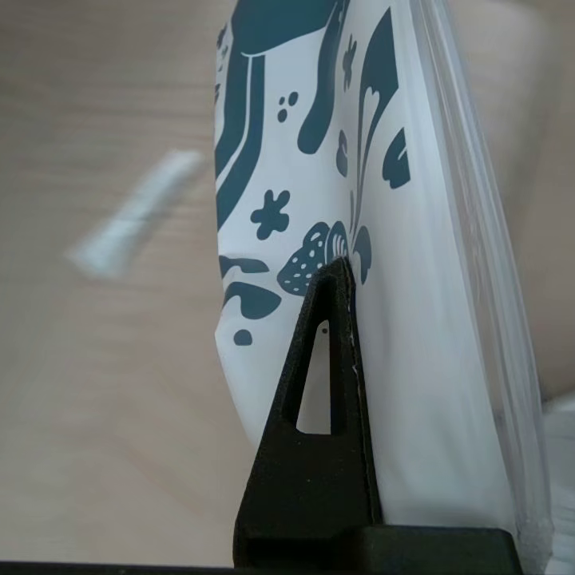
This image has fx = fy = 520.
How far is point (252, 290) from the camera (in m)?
0.162
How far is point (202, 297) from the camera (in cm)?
22.8
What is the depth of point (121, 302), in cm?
24.0
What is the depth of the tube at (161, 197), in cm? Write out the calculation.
Physical size ≈ 8.3 cm
Endpoints: (84, 274), (204, 155)
Size in pixels = √((204 − 84)² + (274 − 155)²) = 169 px
Distance from the camera = focal length × physical size / size in pixels = 520 × 8.3 / 169 = 25.5 cm
